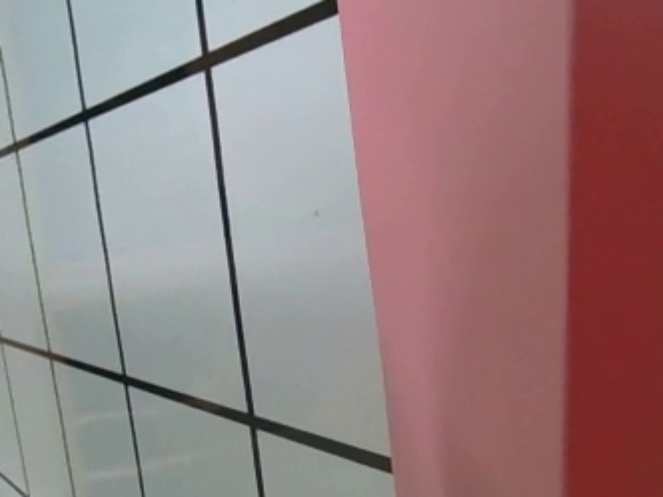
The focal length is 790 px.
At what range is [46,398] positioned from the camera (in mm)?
407

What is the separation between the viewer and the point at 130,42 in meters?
0.259

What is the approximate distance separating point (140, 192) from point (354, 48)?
0.418 ft

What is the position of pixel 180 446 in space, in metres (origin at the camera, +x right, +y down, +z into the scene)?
(-0.052, 0.069, 0.272)

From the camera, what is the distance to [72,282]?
343 millimetres

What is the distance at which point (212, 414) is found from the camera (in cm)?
24.7

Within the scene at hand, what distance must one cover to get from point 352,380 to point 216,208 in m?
0.071

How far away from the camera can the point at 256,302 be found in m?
0.214

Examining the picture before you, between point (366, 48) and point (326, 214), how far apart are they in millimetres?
41

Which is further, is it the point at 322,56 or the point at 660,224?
the point at 322,56

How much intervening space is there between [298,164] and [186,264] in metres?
0.073

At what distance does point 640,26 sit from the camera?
11.3 cm

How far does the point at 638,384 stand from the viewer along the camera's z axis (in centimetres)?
11.9

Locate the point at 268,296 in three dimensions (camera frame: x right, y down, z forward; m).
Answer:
(-0.016, 0.013, 0.209)

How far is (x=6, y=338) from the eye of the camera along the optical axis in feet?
1.511

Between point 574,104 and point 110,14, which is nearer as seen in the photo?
point 574,104

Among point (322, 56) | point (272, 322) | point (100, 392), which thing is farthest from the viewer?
point (100, 392)

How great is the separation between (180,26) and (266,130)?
0.051 m

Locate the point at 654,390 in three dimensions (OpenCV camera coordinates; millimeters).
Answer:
(49, 22, 116)

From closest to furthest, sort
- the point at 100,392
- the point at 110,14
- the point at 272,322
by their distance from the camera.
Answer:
the point at 272,322
the point at 110,14
the point at 100,392

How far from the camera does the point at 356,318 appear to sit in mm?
178

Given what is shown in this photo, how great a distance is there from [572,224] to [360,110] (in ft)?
0.180

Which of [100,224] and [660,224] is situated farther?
[100,224]
